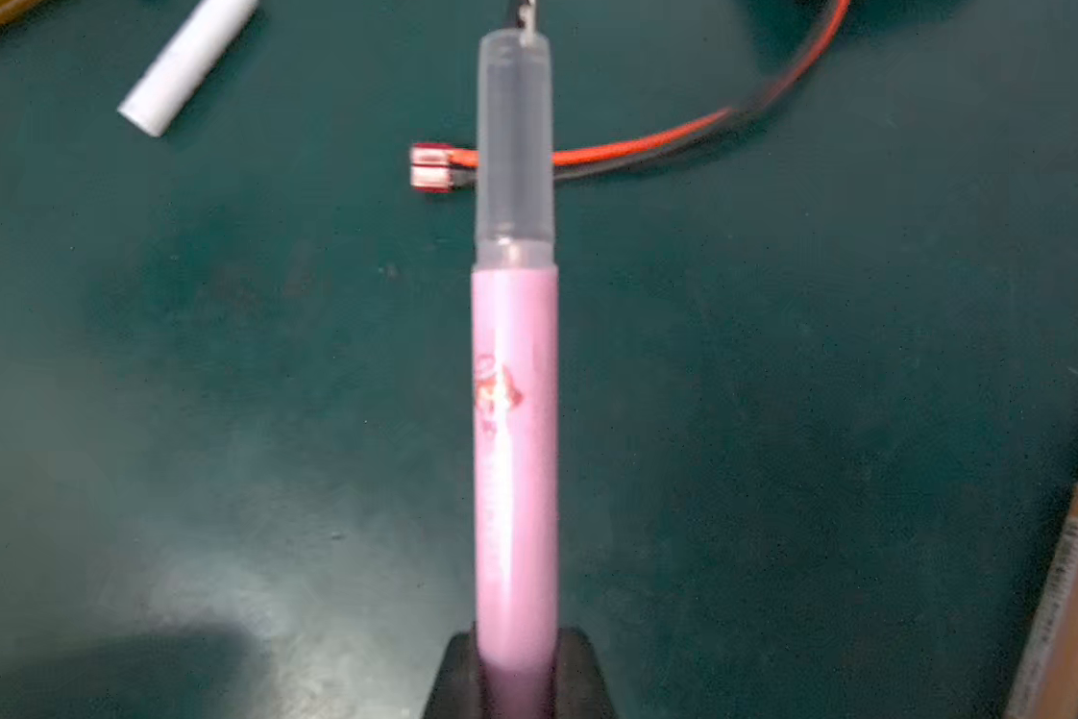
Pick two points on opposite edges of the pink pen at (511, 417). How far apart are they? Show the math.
Actual size ≈ 1.1 cm
Edges: (474, 417), (556, 417)
Size in the image = 556 - 474 = 82 px
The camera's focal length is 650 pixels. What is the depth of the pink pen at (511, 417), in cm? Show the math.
Distance from the camera = focal length * actual size / size in the image = 650 * 1.1 / 82 = 8.7 cm
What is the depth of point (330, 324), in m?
0.19
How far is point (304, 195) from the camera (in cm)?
20.6
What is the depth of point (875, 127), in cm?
18.4
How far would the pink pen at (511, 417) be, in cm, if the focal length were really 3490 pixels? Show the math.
Distance from the camera = focal length * actual size / size in the image = 3490 * 1.1 / 82 = 46.8 cm
